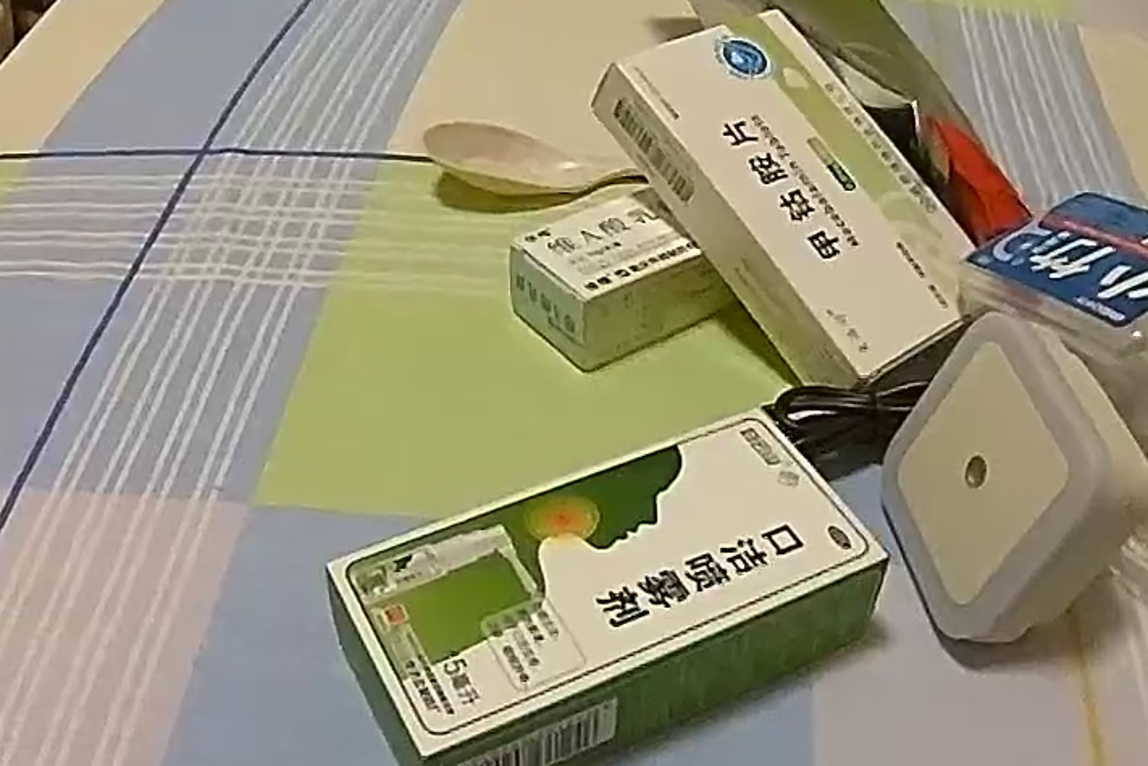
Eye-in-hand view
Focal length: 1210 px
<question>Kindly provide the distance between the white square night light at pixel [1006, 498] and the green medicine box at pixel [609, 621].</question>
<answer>About 9.6 cm, straight-line.</answer>
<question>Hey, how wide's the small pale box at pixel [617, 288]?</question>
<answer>My estimate is 5.4 cm.</answer>
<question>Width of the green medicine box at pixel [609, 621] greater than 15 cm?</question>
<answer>No</answer>
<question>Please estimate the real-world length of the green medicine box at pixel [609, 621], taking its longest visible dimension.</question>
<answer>Approximately 11.5 cm.</answer>
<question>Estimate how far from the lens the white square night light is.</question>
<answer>26.9 cm.</answer>
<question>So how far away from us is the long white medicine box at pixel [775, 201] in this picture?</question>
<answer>Approximately 33.2 cm.</answer>
